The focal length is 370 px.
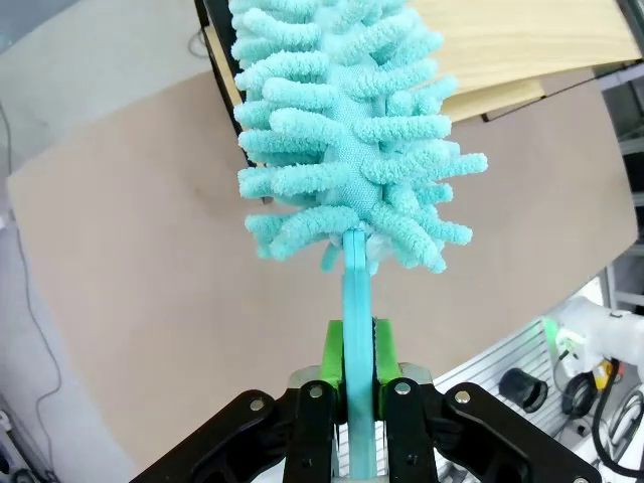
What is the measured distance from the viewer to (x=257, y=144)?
4.83 inches

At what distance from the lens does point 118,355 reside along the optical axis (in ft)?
1.628

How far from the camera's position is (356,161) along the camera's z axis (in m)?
0.115

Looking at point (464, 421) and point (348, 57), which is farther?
point (348, 57)

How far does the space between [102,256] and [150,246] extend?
3.33 inches

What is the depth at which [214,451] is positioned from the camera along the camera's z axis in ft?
0.262

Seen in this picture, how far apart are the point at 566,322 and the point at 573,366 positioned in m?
0.142

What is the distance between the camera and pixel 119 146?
0.480m

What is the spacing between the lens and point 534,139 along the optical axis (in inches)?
23.35

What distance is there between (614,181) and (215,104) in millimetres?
853

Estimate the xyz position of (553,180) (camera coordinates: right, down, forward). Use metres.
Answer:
(0.455, -0.130, 0.604)

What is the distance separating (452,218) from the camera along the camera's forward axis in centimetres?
57.1

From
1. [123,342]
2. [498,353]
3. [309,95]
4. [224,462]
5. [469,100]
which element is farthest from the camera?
[498,353]

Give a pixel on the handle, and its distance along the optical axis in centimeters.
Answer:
(356, 302), 11.8 centimeters

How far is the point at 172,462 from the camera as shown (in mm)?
74

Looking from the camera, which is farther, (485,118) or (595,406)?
(595,406)

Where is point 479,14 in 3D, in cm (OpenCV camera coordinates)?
(10.9, -16.1, 19.8)

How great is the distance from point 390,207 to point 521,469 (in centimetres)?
8.9
